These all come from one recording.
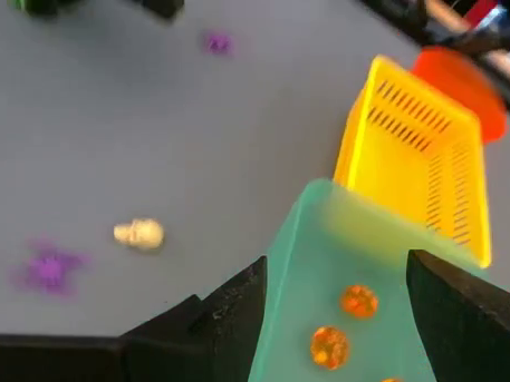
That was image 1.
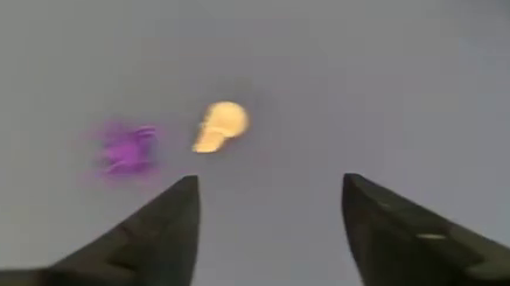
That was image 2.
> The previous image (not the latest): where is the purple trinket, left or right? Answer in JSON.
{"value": "left"}
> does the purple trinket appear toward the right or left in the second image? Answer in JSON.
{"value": "left"}
